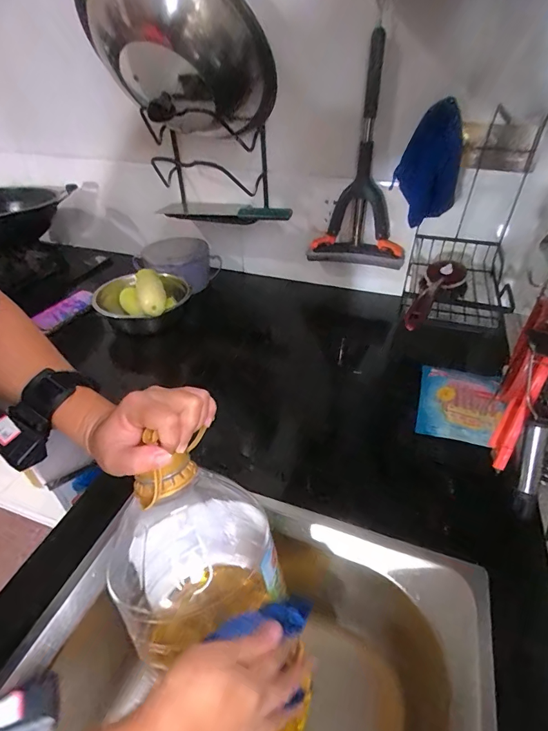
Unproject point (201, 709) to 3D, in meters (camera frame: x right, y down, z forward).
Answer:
(-0.052, 0.247, 0.280)

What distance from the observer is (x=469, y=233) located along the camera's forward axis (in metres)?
0.844

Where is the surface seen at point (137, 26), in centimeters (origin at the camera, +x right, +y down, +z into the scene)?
(-20.8, -51.8, 59.3)

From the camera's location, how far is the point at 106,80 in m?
0.811

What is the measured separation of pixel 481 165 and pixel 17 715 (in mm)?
902

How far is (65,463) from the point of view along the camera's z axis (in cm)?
90.7

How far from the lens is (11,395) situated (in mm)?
375

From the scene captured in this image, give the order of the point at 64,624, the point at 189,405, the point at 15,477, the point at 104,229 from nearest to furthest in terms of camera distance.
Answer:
the point at 189,405, the point at 64,624, the point at 104,229, the point at 15,477

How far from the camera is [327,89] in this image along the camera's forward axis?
0.679 m

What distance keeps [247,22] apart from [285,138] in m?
0.248

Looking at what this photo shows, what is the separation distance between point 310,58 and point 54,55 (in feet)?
1.917

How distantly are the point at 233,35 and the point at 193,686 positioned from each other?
2.519ft

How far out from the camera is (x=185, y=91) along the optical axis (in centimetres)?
72.2

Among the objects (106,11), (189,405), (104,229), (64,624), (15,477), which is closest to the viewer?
(189,405)

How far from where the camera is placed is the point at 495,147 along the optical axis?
26.85 inches

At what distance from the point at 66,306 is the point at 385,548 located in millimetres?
755

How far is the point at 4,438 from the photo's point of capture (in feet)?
1.154

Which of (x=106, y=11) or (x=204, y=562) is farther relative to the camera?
(x=106, y=11)

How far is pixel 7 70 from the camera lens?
0.897 m

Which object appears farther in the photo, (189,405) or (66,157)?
(66,157)

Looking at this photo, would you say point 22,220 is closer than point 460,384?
No

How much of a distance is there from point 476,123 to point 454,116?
23.6 centimetres

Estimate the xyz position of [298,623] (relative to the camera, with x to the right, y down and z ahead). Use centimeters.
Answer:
(2.2, 23.4, 35.3)
